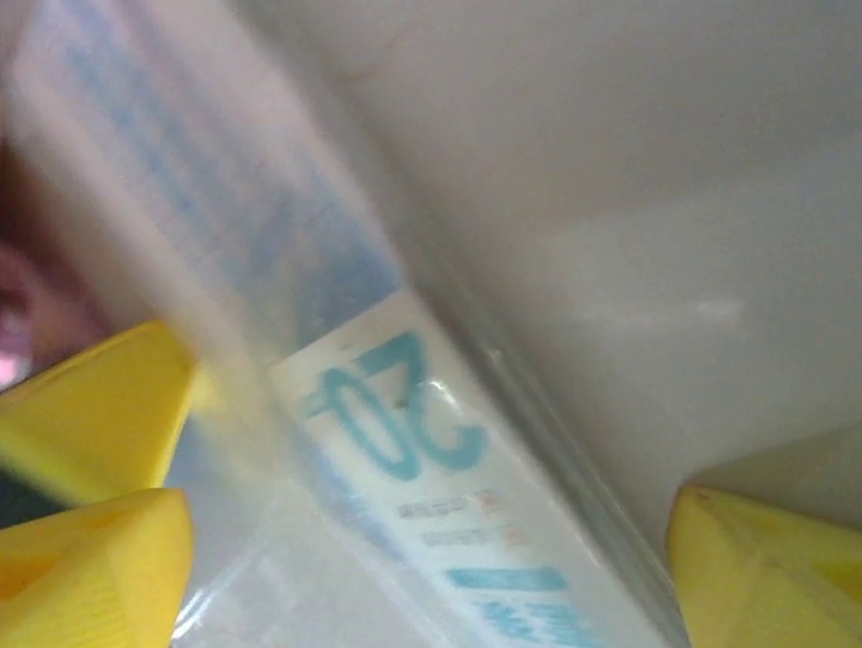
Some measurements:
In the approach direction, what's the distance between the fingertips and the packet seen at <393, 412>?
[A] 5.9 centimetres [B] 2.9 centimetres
B
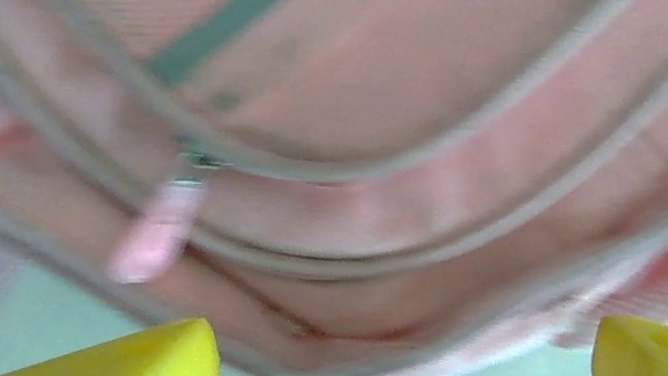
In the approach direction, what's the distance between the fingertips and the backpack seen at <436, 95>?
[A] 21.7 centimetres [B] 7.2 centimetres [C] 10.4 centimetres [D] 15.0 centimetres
B
